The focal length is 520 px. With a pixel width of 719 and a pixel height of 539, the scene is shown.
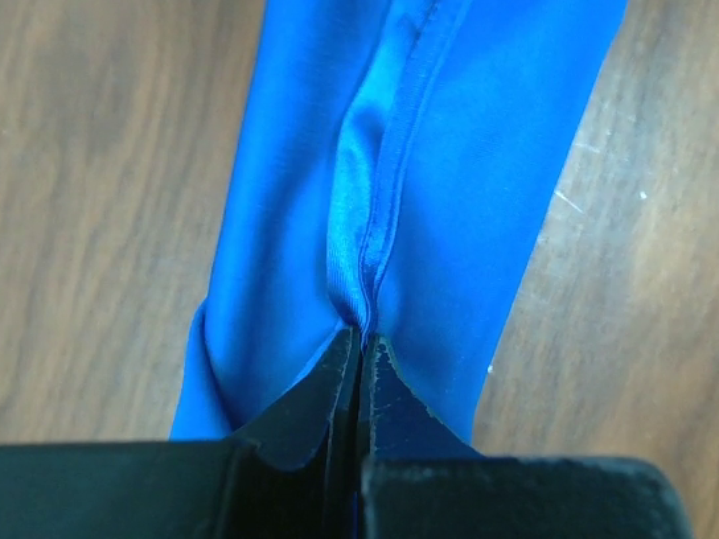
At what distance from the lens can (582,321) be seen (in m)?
0.152

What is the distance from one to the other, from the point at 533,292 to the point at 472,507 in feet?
0.428

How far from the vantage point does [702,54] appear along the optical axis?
14.2 centimetres

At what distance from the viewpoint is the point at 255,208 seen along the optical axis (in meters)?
0.147

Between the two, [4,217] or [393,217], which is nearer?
[393,217]

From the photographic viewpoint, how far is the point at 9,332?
16.7 cm

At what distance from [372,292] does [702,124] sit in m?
0.109

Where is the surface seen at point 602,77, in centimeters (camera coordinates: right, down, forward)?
(7.1, -5.6, 14.5)

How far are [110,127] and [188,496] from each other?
0.152 meters

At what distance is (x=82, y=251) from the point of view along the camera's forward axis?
16.3 centimetres

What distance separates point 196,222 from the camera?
159mm

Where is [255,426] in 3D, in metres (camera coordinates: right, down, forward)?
(-0.016, 0.025, 0.083)

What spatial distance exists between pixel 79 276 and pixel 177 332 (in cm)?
3.5

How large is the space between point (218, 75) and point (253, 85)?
1.3 cm

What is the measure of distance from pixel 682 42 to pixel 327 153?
109 millimetres

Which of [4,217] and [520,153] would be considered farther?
[4,217]

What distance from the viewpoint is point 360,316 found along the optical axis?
0.466ft

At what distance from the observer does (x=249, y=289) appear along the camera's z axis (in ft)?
0.490

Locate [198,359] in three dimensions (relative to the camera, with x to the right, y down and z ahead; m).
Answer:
(-0.047, 0.026, 0.153)

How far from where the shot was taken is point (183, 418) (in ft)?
0.505
